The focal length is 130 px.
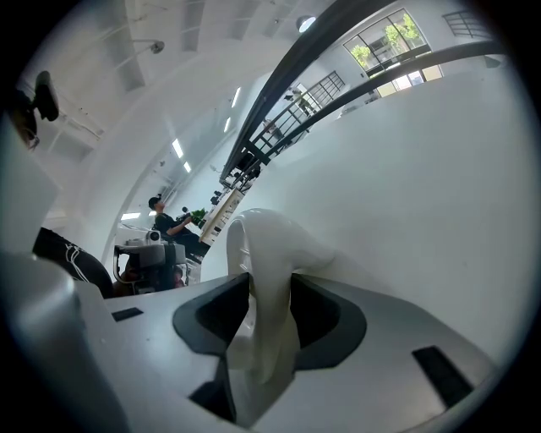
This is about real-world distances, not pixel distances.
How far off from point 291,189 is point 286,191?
1.3cm

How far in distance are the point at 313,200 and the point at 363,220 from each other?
3.64 inches

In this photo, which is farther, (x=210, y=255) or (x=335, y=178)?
(x=210, y=255)

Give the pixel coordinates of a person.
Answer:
(161, 221)

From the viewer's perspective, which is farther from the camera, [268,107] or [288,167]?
[268,107]

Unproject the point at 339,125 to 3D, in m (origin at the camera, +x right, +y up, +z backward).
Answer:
(0.184, 0.241, -0.280)

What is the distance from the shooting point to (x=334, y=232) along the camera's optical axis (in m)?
0.13

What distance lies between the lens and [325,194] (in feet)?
0.59

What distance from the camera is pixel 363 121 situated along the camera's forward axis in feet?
0.66

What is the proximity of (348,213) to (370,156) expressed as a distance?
101 millimetres

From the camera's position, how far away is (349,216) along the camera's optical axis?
0.13 meters

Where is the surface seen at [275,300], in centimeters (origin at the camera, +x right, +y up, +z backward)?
(0.3, -6.8, -9.1)

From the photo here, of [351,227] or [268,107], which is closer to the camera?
[351,227]

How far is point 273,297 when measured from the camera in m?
0.09

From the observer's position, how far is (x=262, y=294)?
0.295 feet

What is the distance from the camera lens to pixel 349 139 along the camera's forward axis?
211mm

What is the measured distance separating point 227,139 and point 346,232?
6.63 m

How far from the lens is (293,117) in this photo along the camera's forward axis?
3.32 metres
